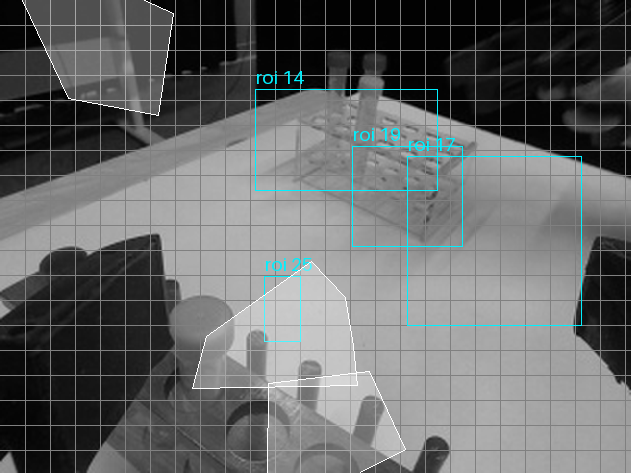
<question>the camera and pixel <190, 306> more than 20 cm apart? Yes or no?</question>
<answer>No</answer>
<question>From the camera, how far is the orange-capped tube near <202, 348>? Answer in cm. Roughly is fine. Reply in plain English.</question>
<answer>14 cm, roughly.</answer>
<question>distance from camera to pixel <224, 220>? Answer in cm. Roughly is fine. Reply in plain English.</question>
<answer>Depth: 39 cm.</answer>
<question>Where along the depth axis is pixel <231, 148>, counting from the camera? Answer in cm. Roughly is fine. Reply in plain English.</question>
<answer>The camera is 51 cm from pixel <231, 148>.</answer>
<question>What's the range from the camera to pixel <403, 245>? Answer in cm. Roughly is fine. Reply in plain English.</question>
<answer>It's about 38 cm away.</answer>
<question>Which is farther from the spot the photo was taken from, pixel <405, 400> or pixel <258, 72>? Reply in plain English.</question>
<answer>Pixel <258, 72> is further.</answer>
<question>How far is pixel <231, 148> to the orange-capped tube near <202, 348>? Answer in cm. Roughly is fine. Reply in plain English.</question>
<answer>It's about 40 cm.</answer>
